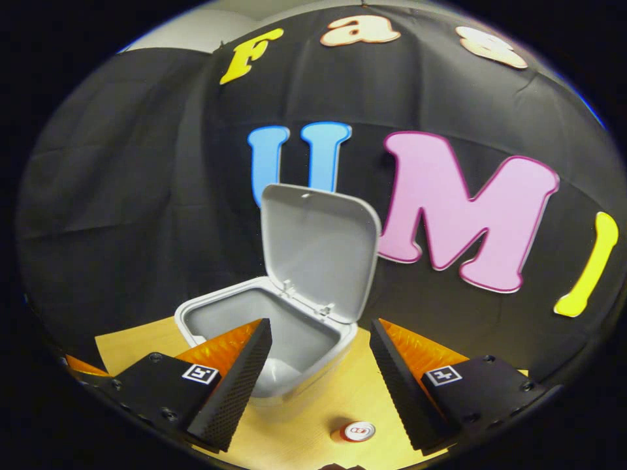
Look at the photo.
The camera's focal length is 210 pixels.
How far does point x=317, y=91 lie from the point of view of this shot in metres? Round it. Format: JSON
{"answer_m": 0.41}
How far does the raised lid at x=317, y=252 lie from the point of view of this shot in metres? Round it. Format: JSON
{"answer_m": 0.27}
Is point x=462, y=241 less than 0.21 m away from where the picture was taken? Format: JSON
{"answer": false}
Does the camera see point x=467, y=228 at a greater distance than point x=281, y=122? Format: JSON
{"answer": false}
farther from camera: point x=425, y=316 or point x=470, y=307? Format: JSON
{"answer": "point x=425, y=316"}
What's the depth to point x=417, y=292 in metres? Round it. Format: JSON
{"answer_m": 0.39}
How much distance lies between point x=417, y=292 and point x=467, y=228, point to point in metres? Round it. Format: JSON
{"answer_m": 0.19}
